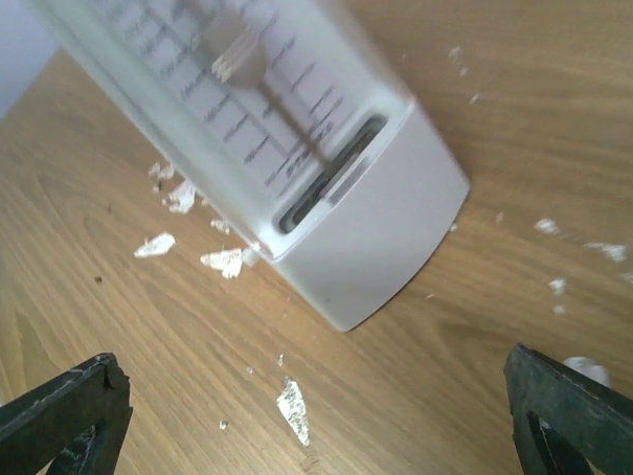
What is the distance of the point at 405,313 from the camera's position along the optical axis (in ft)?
0.595

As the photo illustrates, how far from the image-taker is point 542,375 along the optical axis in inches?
3.13

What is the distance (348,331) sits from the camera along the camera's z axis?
0.623 feet

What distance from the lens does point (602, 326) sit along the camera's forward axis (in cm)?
14.6

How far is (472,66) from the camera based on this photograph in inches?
8.73

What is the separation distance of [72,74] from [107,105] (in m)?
0.133

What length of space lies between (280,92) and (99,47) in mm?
53

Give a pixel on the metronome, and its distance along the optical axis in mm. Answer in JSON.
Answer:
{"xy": [293, 139], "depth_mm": 140}

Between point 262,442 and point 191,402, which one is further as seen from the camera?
point 191,402

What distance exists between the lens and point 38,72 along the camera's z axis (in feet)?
1.901

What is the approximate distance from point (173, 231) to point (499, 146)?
206 mm

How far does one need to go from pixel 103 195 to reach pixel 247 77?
266 mm

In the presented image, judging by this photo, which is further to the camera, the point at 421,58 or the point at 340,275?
the point at 421,58

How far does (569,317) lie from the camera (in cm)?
15.2

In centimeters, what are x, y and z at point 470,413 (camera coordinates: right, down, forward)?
(5.8, 6.6, 15.4)

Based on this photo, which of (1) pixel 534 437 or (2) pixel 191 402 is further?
(2) pixel 191 402

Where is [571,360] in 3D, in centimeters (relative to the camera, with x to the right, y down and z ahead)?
(9.2, 4.4, 14.6)

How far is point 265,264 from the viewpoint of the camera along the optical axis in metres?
0.229
